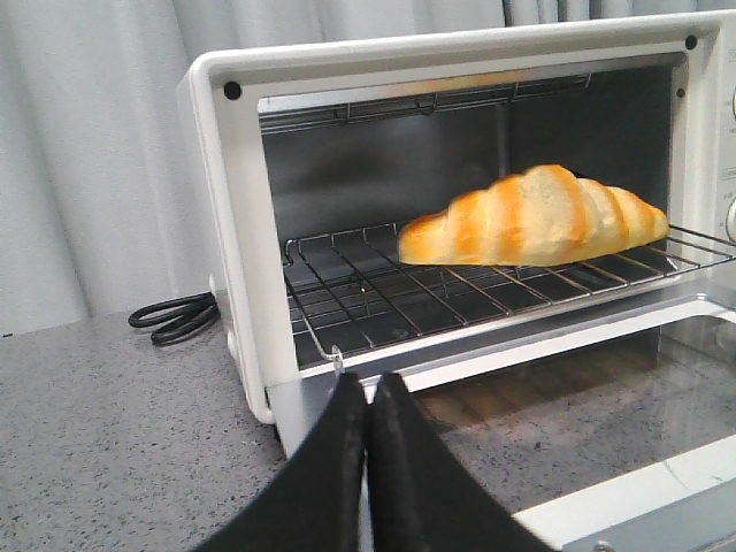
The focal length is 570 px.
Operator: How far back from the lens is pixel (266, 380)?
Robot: 288mm
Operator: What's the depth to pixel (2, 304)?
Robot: 527mm
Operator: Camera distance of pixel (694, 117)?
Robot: 348mm
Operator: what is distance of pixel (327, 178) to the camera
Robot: 540mm
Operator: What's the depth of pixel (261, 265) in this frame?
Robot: 272mm
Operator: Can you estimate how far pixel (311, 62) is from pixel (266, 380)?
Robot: 155mm
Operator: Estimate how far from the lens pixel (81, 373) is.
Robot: 439mm
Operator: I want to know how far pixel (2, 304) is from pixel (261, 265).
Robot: 385mm
